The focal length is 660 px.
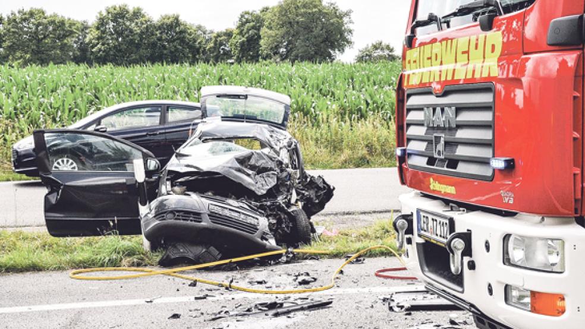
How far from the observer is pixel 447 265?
405 centimetres

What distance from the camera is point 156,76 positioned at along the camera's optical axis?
944 inches

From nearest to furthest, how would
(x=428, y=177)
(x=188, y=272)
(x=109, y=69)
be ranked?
(x=428, y=177) < (x=188, y=272) < (x=109, y=69)

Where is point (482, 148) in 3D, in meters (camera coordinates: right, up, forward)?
(1.02, 0.08, 3.58)

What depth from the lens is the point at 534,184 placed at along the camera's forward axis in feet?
10.4

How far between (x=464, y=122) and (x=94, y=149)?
4677mm

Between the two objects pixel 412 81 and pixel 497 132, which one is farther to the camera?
pixel 412 81

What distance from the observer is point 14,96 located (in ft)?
62.1

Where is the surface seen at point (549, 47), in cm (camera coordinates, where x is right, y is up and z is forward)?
(120, 55, 311)

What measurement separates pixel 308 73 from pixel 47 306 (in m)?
20.1

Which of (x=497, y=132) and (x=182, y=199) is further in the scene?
(x=182, y=199)

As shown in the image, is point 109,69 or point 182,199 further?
point 109,69

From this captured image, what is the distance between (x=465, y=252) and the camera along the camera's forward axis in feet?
11.8

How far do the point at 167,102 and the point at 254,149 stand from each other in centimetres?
619

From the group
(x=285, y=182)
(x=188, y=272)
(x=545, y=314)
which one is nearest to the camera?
(x=545, y=314)

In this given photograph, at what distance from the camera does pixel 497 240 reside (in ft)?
10.9

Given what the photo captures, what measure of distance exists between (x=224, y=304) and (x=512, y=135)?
2.79 metres

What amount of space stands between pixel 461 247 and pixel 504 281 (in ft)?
1.15

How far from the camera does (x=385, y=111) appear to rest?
19219 mm

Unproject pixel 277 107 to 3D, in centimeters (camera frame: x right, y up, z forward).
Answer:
(-21, 78, 915)

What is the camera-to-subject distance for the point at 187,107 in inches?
525

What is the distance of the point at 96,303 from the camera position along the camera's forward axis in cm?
539

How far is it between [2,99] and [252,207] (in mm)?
14013
